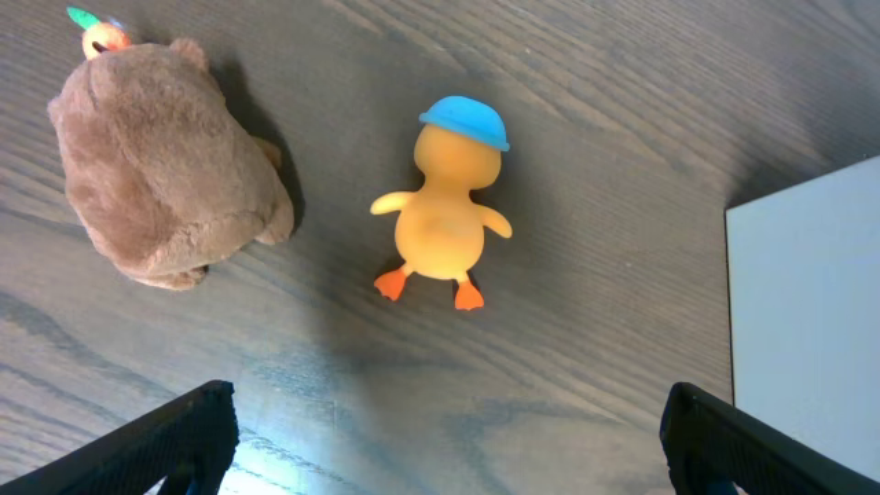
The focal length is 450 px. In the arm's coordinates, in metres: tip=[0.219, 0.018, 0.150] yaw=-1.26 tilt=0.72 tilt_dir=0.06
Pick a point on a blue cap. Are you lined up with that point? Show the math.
Blue cap: pixel (457, 114)
Spot straight below the gripper: (376, 375)
Error right in the picture ≈ 0.033 m
Error up in the picture ≈ 0.138 m
Picture right, in the arm's axes = (cos(yaw), sin(yaw)) = (cos(-1.26), sin(-1.26)) = (0.306, -0.952)
Picture up, in the arm's axes = (-sin(yaw), cos(yaw)) = (0.952, 0.306)
Move = error right × picture right + error up × picture up = 0.033 × (0.306, -0.952) + 0.138 × (0.952, 0.306) = (0.141, 0.011) m
Target = tip + move = (0.219, 0.018) + (0.141, 0.011) = (0.360, 0.029) m
Length of the move = √(0.141² + 0.011²) = 0.141 m
Lined up (within 0.02 m)? 0.141 ≥ 0.02, so no
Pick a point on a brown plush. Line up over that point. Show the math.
Brown plush: pixel (179, 194)
Spot straight below the gripper: (376, 375)
Error right in the picture ≈ -0.088 m
Error up in the picture ≈ 0.072 m
Picture right, in the arm's axes = (cos(yaw), sin(yaw)) = (cos(-1.26), sin(-1.26)) = (0.306, -0.952)
Picture up, in the arm's axes = (-sin(yaw), cos(yaw)) = (0.952, 0.306)
Move = error right × picture right + error up × picture up = -0.088 × (0.306, -0.952) + 0.072 × (0.952, 0.306) = (0.042, 0.106) m
Target = tip + move = (0.219, 0.018) + (0.042, 0.106) = (0.261, 0.124) m
Length of the move = √(0.042² + 0.106²) = 0.114 m
Lined up to begin with (within 0.02 m)? 0.114 ≥ 0.02, so no
